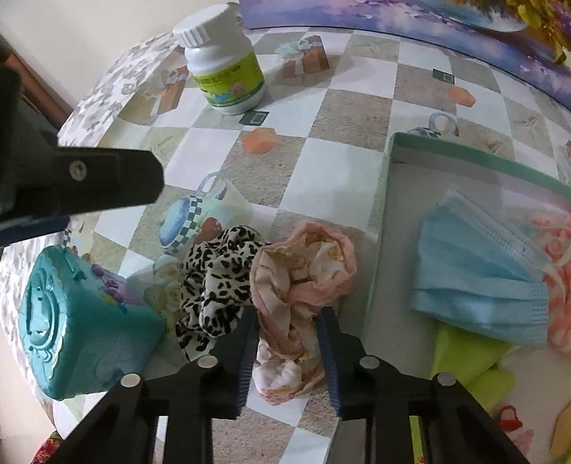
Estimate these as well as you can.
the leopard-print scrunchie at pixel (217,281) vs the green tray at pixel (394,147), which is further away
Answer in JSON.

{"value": "green tray"}

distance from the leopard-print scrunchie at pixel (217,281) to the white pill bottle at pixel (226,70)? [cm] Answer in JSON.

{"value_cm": 16.5}

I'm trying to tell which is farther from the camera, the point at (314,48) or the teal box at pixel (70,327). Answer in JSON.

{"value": "point at (314,48)"}

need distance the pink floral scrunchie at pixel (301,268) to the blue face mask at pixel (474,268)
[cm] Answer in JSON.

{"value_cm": 9.6}

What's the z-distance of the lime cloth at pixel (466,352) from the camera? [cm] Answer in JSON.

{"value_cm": 10.4}

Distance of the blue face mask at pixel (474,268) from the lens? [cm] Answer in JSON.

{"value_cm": 11.0}

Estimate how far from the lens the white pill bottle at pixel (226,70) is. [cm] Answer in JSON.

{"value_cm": 17.7}

